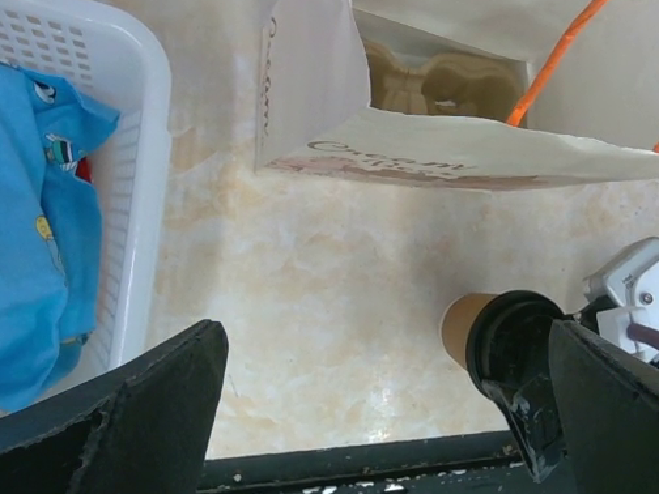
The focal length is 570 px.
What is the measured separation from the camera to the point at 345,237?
47.5cm

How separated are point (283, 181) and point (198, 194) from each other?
66 mm

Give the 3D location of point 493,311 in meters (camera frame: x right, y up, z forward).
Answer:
(0.122, -0.048, 0.410)

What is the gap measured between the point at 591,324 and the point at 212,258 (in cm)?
28.5

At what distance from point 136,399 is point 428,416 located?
0.442 m

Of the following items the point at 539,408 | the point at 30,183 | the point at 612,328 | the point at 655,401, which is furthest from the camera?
the point at 30,183

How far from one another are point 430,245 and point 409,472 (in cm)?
20.8

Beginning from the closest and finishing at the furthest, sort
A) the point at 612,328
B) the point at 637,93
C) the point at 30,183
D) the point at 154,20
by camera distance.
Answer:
the point at 612,328
the point at 637,93
the point at 30,183
the point at 154,20

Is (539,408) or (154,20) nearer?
(539,408)

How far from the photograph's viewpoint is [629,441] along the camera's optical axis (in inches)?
3.73

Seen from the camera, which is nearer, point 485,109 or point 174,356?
point 174,356

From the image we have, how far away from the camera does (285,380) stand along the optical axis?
469 mm

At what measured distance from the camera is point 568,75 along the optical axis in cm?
38.9

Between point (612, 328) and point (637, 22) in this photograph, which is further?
point (637, 22)

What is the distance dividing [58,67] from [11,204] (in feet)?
0.325

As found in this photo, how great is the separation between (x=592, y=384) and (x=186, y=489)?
9.0 cm

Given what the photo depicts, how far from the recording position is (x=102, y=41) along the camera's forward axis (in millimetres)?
335

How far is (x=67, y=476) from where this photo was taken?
7.9cm

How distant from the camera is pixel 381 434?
0.494 meters

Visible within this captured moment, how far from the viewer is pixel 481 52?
1.478ft

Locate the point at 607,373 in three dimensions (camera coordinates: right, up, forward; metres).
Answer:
(0.054, -0.025, 0.104)

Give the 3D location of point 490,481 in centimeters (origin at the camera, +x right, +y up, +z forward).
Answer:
(15.5, -22.6, 52.2)

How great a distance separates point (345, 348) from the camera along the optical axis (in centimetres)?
48.1
